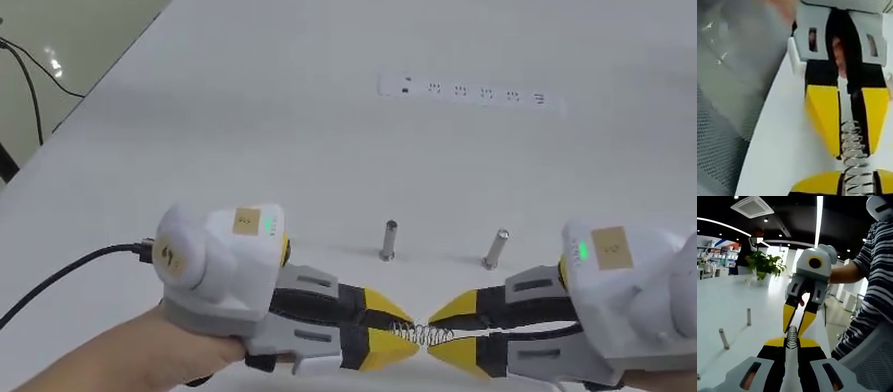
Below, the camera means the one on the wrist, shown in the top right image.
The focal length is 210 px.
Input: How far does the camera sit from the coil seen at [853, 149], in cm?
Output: The camera is 12.9 cm from the coil seen at [853, 149].
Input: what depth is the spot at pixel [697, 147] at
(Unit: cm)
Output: Maybe 22.4 cm.
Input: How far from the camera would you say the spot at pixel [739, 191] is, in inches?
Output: Close to 8.4 in.
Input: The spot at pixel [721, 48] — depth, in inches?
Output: Depth: 12.9 in.
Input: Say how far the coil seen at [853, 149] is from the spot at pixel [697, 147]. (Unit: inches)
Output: I'd say 7.2 in.
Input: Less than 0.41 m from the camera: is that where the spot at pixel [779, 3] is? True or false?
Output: True
